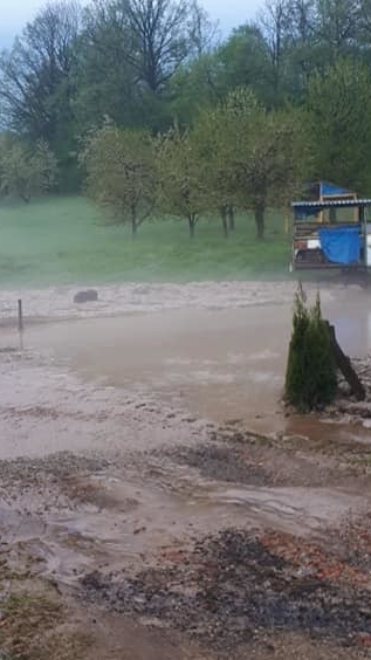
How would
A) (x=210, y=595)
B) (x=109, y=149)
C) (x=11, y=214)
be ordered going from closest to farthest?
(x=210, y=595)
(x=109, y=149)
(x=11, y=214)

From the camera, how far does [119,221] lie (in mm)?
46185

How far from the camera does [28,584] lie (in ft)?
24.1

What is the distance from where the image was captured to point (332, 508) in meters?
8.83

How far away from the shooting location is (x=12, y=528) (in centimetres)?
872

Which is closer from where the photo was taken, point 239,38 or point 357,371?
point 357,371

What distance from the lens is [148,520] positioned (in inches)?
346

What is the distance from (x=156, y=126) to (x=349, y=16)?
715 inches

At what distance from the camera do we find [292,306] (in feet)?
80.5

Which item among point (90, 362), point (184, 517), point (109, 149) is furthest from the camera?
point (109, 149)

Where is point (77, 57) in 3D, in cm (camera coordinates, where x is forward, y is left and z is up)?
(7479, 1020, 2579)

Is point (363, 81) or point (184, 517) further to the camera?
point (363, 81)

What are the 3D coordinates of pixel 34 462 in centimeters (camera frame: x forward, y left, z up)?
(1104, 209, -183)

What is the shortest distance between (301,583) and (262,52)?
65.7 meters

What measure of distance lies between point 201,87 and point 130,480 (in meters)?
60.6

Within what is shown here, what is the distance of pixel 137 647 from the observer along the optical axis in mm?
6199

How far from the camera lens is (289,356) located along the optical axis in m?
13.1

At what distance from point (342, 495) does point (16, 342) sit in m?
13.2

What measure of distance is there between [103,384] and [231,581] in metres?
8.83

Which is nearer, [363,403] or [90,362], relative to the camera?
[363,403]

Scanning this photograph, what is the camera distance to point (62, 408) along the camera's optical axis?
1403 centimetres

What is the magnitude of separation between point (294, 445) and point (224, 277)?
21.3m

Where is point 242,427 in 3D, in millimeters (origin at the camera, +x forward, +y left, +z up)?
(12267, -871, -1485)
